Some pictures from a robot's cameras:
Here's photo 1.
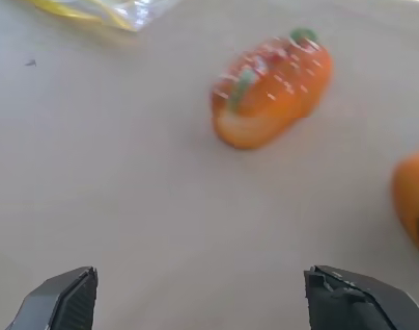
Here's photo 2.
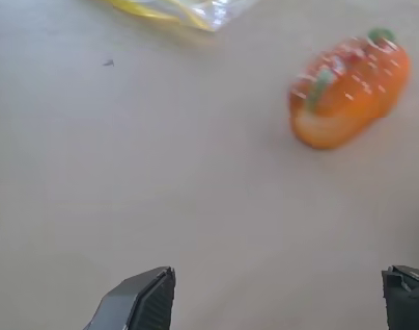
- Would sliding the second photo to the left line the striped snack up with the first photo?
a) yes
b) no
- a) yes
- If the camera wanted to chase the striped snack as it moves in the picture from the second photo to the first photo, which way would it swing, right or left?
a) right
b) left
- b) left
